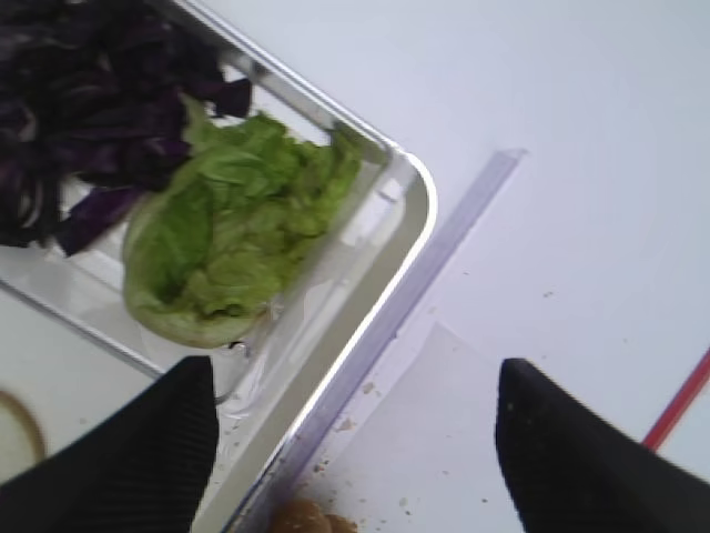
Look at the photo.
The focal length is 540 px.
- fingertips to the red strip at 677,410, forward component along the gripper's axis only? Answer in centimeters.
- Something like 15.6 centimeters.
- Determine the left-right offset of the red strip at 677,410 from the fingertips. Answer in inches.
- Maybe 7.2 inches right.
